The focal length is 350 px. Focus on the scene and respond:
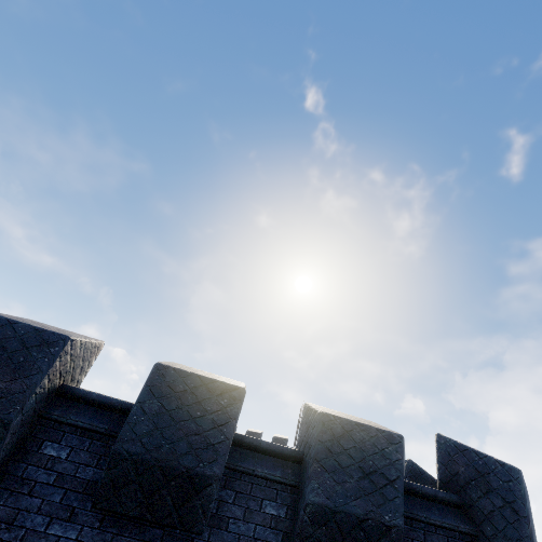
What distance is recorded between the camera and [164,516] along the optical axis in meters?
4.02

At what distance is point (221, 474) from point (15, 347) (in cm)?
319

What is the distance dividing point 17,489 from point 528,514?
6.82 metres

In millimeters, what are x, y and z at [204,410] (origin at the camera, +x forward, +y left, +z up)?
(4636, 892, -1927)

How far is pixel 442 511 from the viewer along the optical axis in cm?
483

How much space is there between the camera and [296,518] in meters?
4.33

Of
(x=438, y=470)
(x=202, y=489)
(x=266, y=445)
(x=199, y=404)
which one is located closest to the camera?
(x=202, y=489)

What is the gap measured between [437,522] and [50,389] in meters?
5.81

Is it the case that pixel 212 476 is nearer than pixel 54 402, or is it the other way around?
pixel 212 476

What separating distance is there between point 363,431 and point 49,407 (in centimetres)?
439

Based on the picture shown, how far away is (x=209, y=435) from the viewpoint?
4.46 m

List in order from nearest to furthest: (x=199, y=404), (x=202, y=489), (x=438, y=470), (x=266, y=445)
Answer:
1. (x=202, y=489)
2. (x=199, y=404)
3. (x=266, y=445)
4. (x=438, y=470)

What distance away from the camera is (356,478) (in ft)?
14.6

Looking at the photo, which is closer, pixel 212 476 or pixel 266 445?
pixel 212 476

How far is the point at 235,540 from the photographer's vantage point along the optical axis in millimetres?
4221

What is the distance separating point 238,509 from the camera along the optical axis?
4432mm

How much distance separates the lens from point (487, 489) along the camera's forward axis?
16.2 ft

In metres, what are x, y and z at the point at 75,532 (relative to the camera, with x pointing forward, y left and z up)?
(4.03, 2.31, -3.12)

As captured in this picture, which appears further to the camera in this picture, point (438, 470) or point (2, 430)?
point (438, 470)

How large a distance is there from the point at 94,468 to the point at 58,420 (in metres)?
0.80

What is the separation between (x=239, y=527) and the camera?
14.1ft

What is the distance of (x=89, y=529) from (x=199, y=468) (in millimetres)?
1438

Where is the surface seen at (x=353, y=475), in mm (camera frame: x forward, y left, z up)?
(4472, -1137, -2822)
